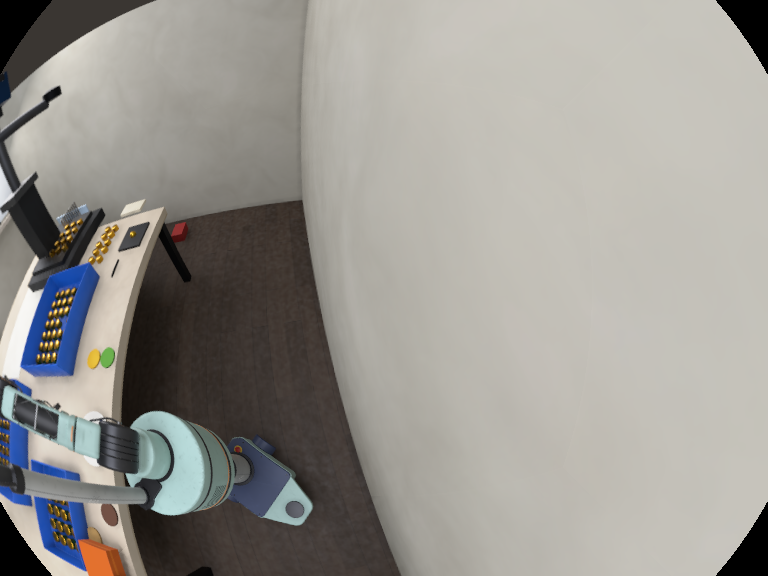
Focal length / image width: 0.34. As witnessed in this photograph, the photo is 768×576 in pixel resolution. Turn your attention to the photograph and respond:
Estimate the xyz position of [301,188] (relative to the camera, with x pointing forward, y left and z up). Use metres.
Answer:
(2.739, 0.928, 1.120)

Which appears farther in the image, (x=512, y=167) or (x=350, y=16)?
(x=350, y=16)

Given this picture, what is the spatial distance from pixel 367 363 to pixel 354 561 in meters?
1.501

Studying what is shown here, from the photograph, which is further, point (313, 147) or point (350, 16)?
point (313, 147)

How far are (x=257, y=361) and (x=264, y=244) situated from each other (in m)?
1.187

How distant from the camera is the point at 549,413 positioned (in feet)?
0.394

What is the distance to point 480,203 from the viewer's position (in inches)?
6.27

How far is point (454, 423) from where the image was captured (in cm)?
23.2

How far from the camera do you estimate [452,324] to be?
0.715 ft

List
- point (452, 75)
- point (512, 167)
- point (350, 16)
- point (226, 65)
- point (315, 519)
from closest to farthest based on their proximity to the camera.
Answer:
point (512, 167), point (452, 75), point (350, 16), point (315, 519), point (226, 65)

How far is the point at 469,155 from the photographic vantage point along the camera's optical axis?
0.518 ft

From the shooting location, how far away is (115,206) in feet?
5.964

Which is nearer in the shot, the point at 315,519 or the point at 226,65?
the point at 315,519

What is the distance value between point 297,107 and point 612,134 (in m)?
2.678

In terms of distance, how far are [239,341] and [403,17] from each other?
2.024 m

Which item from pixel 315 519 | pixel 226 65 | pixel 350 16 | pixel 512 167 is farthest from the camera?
pixel 226 65

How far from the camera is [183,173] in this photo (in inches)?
79.35

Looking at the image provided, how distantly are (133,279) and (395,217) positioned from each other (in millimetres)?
1627

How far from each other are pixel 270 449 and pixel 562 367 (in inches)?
64.30

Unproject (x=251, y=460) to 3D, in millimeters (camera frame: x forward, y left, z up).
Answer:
(1087, 712, -927)

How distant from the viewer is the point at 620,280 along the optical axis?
0.078m

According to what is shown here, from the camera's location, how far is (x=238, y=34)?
1.214m

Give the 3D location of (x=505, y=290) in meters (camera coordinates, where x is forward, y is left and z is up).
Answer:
(0.151, -0.075, -0.002)
